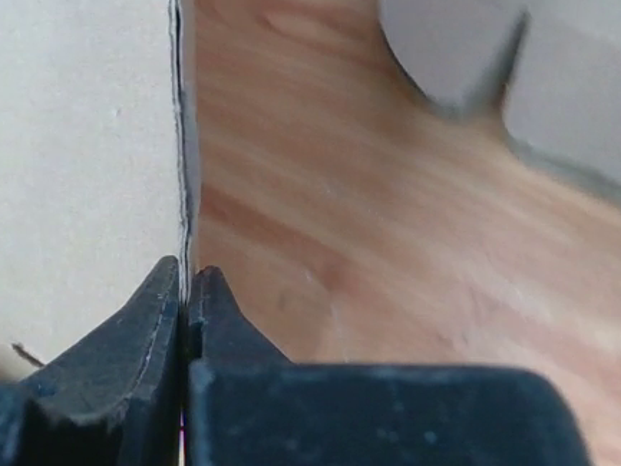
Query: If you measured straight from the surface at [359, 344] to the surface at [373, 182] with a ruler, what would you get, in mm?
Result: Straight line: 73mm.
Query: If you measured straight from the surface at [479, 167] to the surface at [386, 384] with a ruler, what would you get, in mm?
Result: Straight line: 247mm.
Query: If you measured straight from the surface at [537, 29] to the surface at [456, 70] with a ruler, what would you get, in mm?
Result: Straight line: 31mm.
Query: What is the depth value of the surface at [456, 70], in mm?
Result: 243mm, roughly.
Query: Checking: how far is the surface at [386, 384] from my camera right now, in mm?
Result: Its depth is about 36mm.
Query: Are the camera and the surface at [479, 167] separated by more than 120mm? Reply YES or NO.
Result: YES.
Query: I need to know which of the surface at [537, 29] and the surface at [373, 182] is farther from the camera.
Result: I think the surface at [373, 182].
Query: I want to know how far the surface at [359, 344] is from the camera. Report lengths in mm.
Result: It's about 284mm away.
